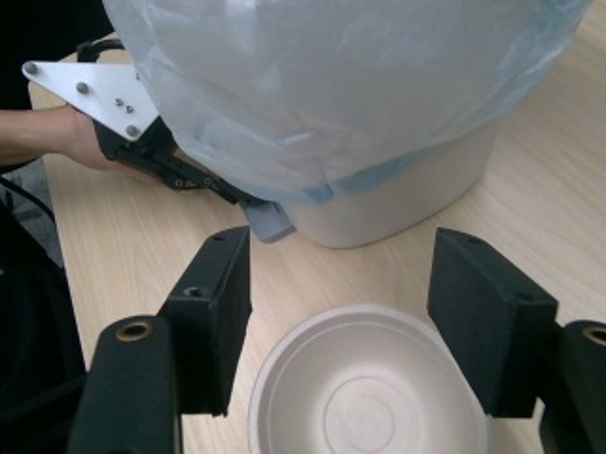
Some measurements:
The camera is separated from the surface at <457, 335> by 90 mm.
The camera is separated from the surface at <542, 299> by 70 mm.
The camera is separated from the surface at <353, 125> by 175 mm.
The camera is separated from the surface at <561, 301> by 278 mm.
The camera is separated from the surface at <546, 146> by 338 mm.
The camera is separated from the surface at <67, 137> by 329 mm.
